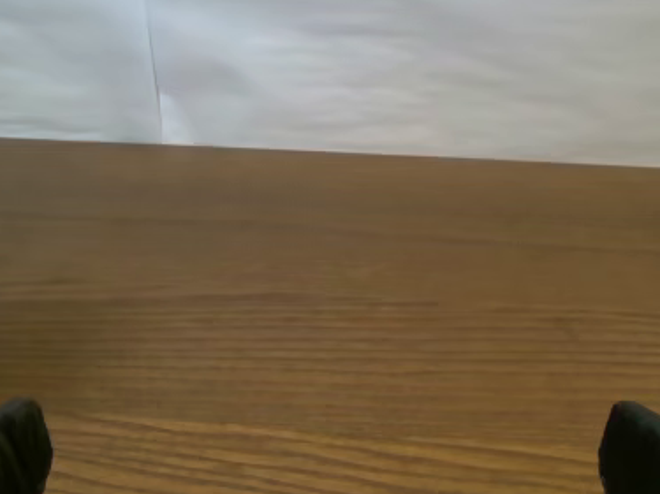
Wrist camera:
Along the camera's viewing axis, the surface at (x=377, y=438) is 31.0 cm out.
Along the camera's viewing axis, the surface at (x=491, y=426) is 31.9 cm out.
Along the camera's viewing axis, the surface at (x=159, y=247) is 46.5 cm out.
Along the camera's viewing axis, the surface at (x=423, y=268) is 44.8 cm out.
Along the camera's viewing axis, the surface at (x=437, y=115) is 60.2 cm out.
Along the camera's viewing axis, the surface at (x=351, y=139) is 62.4 cm out.
